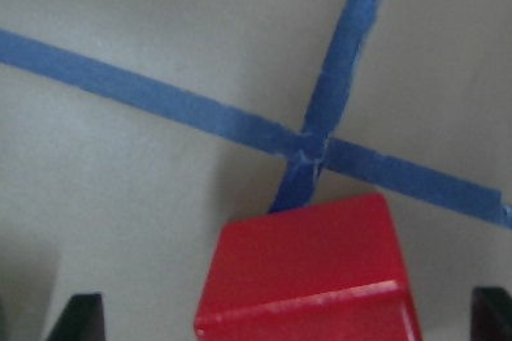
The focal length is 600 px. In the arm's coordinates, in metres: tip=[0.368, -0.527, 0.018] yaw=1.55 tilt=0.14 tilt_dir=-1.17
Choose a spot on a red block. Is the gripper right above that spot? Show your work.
Red block: at (307, 314)
Where the gripper would land: (283, 303)
Gap right in the image ≈ 0.007 m
Gap up in the image ≈ 0.013 m
Image right, in the arm's axes = (cos(yaw), sin(yaw)) = (cos(1.55), sin(1.55)) = (0.021, 1.000)
Image up, in the arm's axes = (-sin(yaw), cos(yaw)) = (-1.000, 0.021)
Move = gap right × image right + gap up × image up = 0.007 × (0.021, 1.000) + 0.013 × (-1.000, 0.021) = (-0.013, 0.007) m
Goal = tip + move = (0.368, -0.527) + (-0.013, 0.007) = (0.355, -0.520) m
Length of the move = √((-0.013)² + 0.007²) = 0.015 m
Lined up (within 0.02 m)? 0.015 < 0.02, so yes
